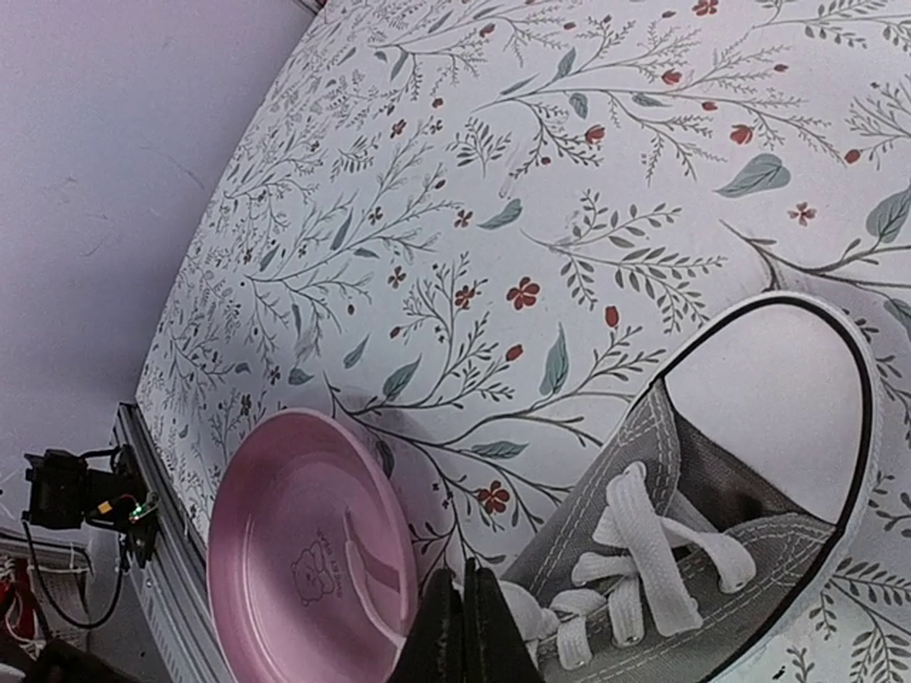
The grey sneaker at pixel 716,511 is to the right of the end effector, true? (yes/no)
yes
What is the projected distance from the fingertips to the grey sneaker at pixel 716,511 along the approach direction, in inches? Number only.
0.8
